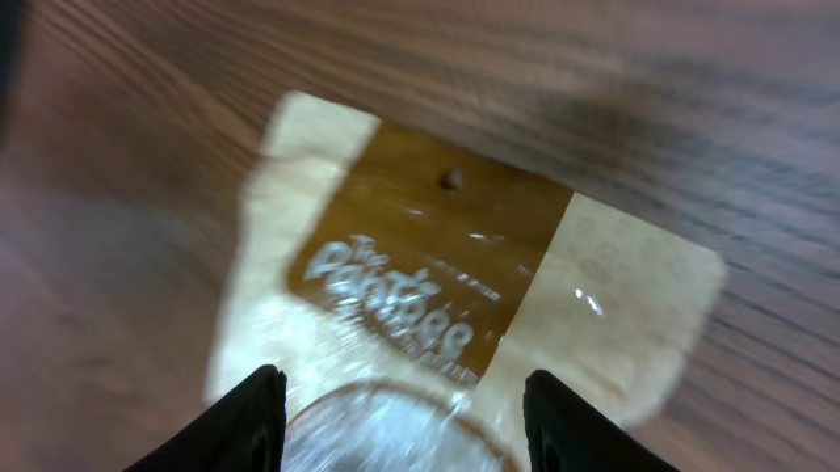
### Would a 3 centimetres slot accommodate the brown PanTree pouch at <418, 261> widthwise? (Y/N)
N

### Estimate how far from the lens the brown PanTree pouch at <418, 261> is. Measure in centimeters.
12.7

